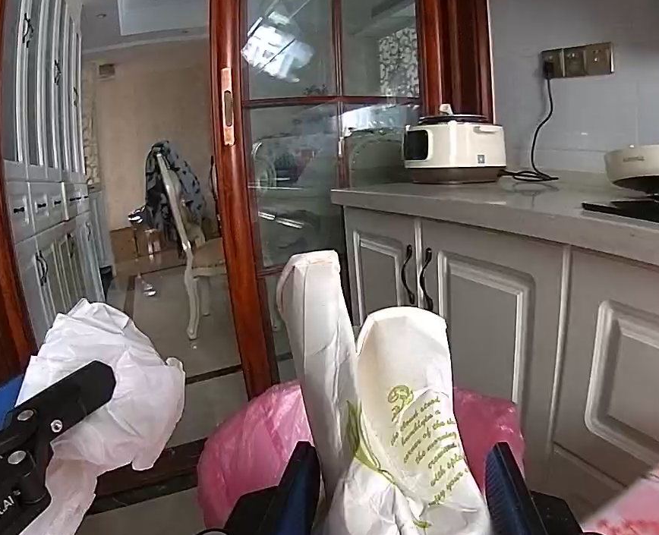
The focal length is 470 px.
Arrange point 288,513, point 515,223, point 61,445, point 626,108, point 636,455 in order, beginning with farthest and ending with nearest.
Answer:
point 626,108, point 515,223, point 636,455, point 61,445, point 288,513

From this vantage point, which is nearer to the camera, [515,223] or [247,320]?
[515,223]

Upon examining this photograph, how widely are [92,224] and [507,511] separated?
406.5 cm

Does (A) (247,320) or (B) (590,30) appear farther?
(A) (247,320)

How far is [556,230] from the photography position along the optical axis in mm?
573

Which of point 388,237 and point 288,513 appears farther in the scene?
point 388,237

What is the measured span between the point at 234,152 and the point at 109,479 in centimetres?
113.3

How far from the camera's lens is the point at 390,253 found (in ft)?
3.50

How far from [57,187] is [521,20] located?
2216 millimetres

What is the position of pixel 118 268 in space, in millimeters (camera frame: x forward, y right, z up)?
(4891, -2363, 64)

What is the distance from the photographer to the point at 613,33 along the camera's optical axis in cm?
95.5

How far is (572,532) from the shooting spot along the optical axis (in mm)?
70

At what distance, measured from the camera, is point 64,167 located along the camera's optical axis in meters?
2.42

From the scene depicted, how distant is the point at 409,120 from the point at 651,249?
1.19m

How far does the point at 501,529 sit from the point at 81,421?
0.16m

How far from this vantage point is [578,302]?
0.58 metres

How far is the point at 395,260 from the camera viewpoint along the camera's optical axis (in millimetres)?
1052

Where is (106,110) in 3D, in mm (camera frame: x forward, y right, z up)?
(4887, -2652, 1911)

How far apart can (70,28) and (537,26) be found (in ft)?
9.46

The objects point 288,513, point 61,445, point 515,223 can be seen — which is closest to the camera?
point 288,513

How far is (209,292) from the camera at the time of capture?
8.944ft

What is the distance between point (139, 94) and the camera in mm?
4998

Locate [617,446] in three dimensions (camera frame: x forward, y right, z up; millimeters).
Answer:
(527, 397, -241)
